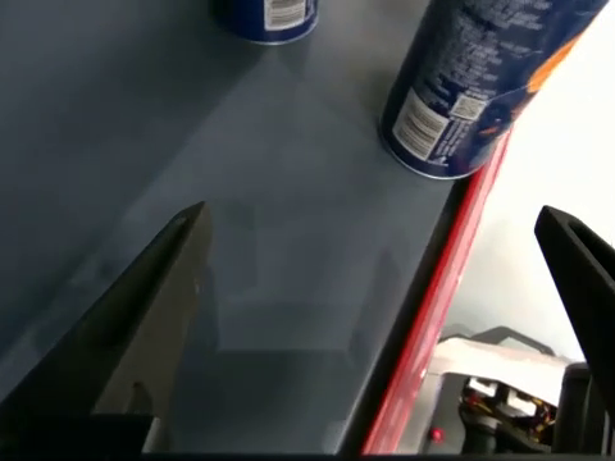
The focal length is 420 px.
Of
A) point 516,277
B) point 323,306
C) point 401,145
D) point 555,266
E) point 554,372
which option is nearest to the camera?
point 555,266

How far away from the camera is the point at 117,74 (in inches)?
9.36

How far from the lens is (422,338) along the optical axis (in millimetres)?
192

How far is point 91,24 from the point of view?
0.25 metres

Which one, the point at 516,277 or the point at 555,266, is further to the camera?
the point at 516,277

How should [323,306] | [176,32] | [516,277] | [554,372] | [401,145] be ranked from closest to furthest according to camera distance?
[323,306], [401,145], [176,32], [554,372], [516,277]

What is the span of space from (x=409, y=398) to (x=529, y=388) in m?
0.90

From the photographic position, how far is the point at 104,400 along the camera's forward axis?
0.07 m

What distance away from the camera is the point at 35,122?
0.725ft

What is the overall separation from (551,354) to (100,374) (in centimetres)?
110.2

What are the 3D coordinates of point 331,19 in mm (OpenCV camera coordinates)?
(15, -133, 268)

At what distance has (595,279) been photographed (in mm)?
91

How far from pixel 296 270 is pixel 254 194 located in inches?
1.78

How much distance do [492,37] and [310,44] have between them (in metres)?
0.13

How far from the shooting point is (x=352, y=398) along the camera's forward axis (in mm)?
169

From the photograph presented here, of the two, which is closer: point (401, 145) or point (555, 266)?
point (555, 266)

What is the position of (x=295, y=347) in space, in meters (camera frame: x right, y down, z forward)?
(-0.005, 0.050, 0.178)

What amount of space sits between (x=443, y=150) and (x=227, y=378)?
5.65 inches

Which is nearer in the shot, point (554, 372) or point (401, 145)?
point (401, 145)

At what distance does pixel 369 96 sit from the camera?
242mm

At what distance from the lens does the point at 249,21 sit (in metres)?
0.24

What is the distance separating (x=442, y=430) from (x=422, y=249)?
81.8cm

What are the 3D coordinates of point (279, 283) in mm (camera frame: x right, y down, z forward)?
(-12, 24, 190)
